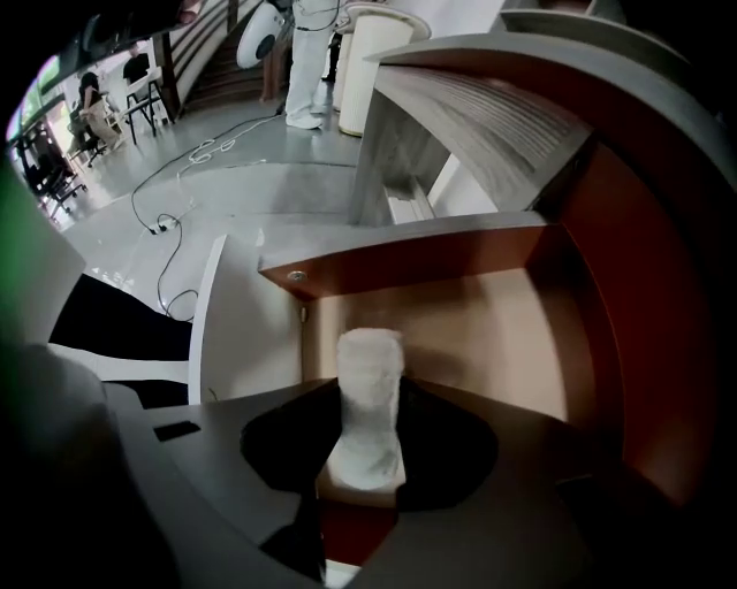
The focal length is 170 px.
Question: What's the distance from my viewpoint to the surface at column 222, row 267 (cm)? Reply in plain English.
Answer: Measured from the camera, the surface at column 222, row 267 is 7.5 centimeters away.

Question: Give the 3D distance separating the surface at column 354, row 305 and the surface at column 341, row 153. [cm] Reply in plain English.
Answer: The distance from the surface at column 354, row 305 to the surface at column 341, row 153 is 92.7 centimeters.

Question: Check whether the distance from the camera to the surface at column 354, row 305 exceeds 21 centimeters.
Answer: nope

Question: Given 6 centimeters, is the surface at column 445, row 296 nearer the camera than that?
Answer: nope

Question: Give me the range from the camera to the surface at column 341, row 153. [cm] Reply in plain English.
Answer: The camera sees the surface at column 341, row 153 at a depth of 72.2 centimeters.

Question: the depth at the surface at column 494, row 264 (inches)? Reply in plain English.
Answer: The distance between the lens and the surface at column 494, row 264 is 4.2 inches.

